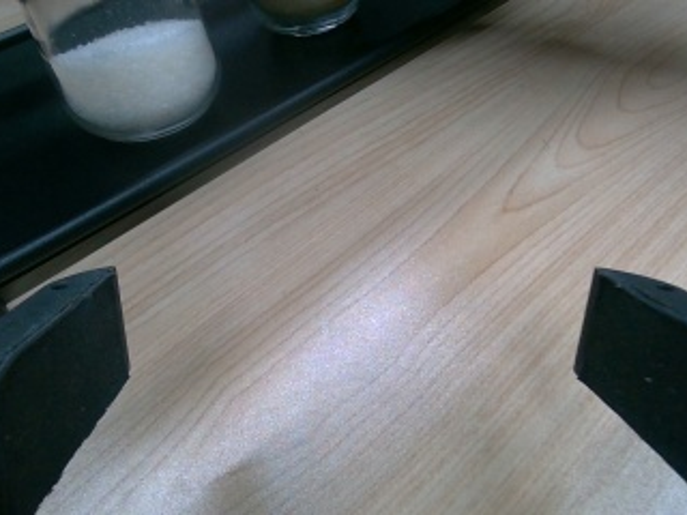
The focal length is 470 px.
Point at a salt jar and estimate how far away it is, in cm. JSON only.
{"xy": [127, 50], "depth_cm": 16.0}
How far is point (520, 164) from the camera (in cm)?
16.8
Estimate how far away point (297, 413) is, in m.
0.119
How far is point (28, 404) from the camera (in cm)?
6.3
